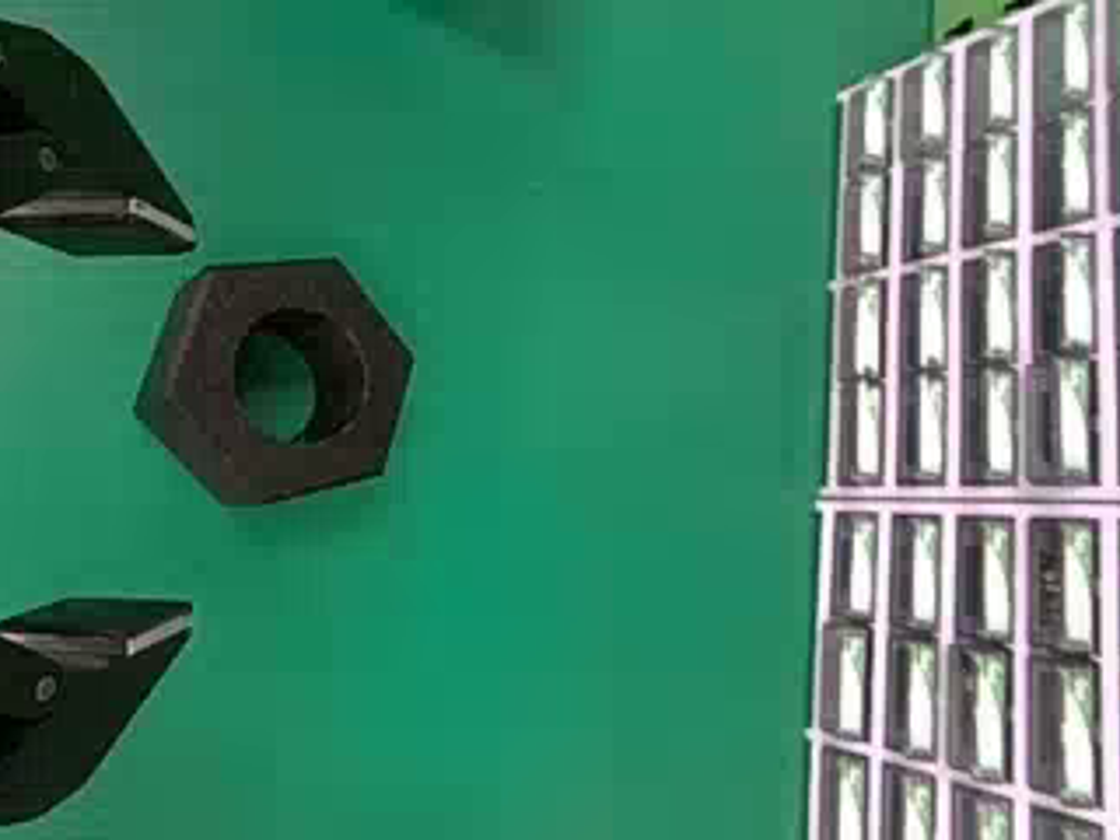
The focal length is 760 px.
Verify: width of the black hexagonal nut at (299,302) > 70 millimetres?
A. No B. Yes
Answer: B.
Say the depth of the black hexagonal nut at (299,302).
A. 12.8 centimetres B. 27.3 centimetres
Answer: B.
